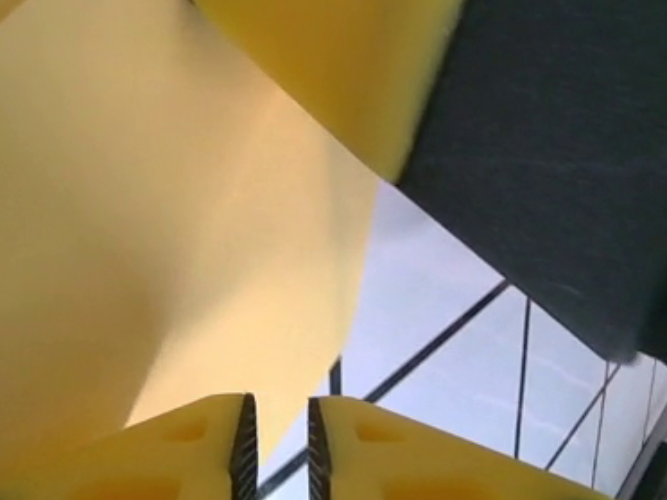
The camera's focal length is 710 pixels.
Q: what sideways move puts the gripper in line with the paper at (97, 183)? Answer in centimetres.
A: left: 2.4 cm
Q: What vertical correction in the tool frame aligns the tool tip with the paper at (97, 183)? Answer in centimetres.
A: up: 3.0 cm
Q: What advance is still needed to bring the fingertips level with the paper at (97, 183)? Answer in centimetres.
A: about 1.1 cm
